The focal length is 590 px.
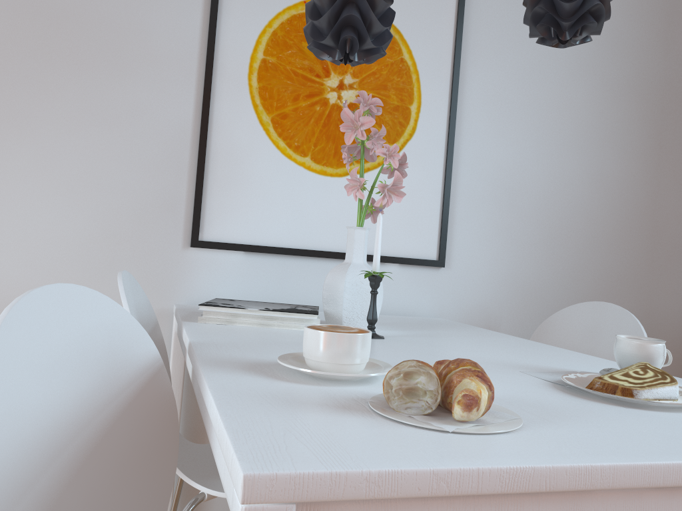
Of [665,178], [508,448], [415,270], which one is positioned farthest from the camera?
[665,178]

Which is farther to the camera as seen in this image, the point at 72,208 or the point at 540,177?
the point at 540,177

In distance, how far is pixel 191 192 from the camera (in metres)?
1.68

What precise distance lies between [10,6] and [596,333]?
183 cm

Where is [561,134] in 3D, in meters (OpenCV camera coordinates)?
(0.82, -0.40, 2.03)

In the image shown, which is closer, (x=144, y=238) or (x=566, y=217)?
(x=144, y=238)

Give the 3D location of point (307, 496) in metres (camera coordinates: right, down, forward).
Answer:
(-0.01, 0.19, 0.44)

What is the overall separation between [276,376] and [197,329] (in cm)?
44

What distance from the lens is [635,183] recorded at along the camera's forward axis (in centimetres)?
212

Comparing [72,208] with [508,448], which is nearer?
[508,448]

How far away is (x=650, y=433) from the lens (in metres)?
0.63

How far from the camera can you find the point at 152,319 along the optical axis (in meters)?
1.46

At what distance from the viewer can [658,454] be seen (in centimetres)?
56

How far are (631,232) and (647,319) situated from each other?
0.32 meters

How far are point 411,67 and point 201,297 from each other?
0.96 m

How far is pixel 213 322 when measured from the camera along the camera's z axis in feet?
4.17

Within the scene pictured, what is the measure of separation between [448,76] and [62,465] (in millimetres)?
1615

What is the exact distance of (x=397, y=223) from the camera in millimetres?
1853

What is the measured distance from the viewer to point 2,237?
1549 mm

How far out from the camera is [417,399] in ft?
2.04

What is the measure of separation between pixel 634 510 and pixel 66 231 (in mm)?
1465

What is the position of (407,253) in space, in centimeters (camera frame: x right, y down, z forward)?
(27, 1, 186)

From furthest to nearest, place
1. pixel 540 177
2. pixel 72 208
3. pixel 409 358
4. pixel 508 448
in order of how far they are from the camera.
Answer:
pixel 540 177 → pixel 72 208 → pixel 409 358 → pixel 508 448
